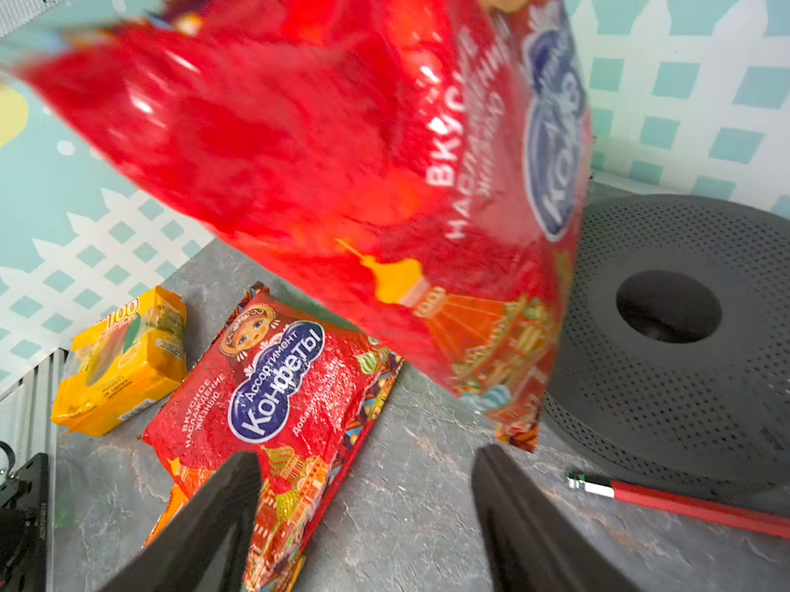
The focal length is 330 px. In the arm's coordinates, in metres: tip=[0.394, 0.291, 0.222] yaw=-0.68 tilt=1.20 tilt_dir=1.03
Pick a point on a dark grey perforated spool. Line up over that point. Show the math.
Dark grey perforated spool: at (726, 405)
Spot straight below the gripper: (462, 550)
Offset right in the image: about 0.164 m
Offset up in the image: about 0.053 m
Image right, in the arm's axes = (cos(yaw), sin(yaw)) = (cos(-0.68), sin(-0.68)) = (0.778, -0.629)
Image up, in the arm's axes = (-sin(yaw), cos(yaw)) = (0.629, 0.778)
Move = offset right * image right + offset up * image up = 0.164 * (0.778, -0.629) + 0.053 * (0.629, 0.778) = (0.161, -0.062) m
Target = tip + move = (0.394, 0.291) + (0.161, -0.062) = (0.555, 0.229) m
Distance to move = sqrt(0.161^2 + (-0.062)^2) = 0.173 m
Lined up before the move (within 0.02 m)? 0.173 >= 0.02, so no
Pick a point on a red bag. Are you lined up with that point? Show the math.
Red bag: at (371, 138)
Spot straight below the gripper: (462, 550)
Offset right in the image: about 0.023 m, ignoring height (the point only appears left of the landing spot because of the viewpoint)
Offset up in the image: about 0.049 m
Image right, in the arm's axes = (cos(yaw), sin(yaw)) = (cos(-0.68), sin(-0.68)) = (0.778, -0.629)
Image up, in the arm's axes = (-sin(yaw), cos(yaw)) = (0.629, 0.778)
Move = offset right * image right + offset up * image up = 0.023 * (0.778, -0.629) + 0.049 * (0.629, 0.778) = (0.049, 0.024) m
Target = tip + move = (0.394, 0.291) + (0.049, 0.024) = (0.443, 0.315) m
Distance to move = sqrt(0.049^2 + 0.024^2) = 0.055 m
Lined up (within 0.02 m)? 0.055 >= 0.02, so no
